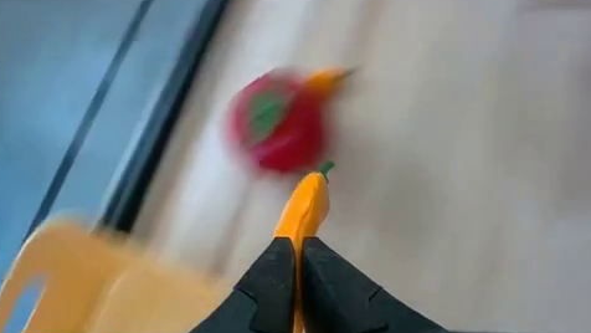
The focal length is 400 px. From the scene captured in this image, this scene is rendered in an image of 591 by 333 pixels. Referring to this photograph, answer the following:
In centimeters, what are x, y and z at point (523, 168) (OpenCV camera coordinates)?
(13.0, 0.1, 24.1)

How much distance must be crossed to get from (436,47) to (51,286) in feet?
1.023

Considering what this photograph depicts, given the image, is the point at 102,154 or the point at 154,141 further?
the point at 102,154

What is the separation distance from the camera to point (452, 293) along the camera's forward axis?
0.226 meters

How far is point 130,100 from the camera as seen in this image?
1.734 meters

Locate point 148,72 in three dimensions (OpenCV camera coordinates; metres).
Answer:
(-0.655, -0.417, 1.763)

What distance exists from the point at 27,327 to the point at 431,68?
0.323 m

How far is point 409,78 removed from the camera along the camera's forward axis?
29.0 centimetres

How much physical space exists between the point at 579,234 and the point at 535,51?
4.63 inches

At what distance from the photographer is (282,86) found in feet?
0.803

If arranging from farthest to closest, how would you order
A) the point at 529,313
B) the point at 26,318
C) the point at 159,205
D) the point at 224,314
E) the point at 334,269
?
the point at 159,205
the point at 26,318
the point at 529,313
the point at 334,269
the point at 224,314

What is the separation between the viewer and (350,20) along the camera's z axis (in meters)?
0.328

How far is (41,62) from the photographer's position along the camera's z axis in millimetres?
2111

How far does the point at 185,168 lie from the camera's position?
1.067 feet

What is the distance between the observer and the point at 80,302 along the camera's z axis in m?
0.277

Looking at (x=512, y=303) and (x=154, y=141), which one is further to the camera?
(x=154, y=141)

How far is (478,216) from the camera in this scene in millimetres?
238

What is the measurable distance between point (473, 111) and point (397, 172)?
0.060 metres

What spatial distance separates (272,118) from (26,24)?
2776mm

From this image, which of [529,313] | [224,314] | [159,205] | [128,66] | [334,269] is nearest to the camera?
[224,314]

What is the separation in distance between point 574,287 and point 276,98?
0.185 meters

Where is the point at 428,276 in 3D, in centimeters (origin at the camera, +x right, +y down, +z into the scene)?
(7.6, 6.3, 23.3)

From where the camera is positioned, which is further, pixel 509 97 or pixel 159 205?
pixel 159 205
